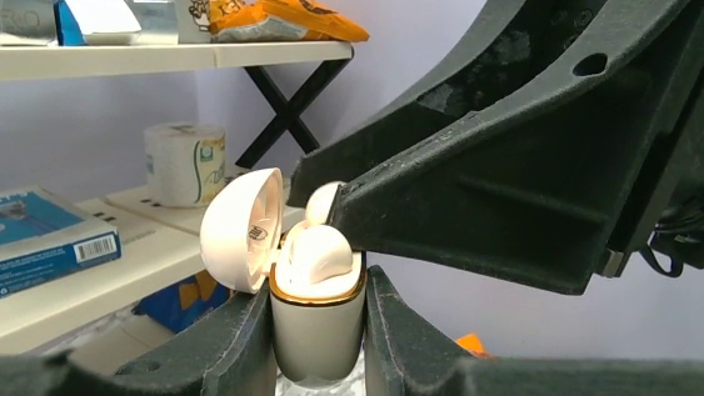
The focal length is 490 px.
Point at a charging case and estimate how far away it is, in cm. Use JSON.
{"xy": [310, 266], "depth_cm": 11.1}
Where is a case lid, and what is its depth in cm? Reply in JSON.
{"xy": [241, 225], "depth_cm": 10.7}
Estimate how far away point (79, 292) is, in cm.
42.2
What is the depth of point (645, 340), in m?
0.669
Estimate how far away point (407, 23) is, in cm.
68.4
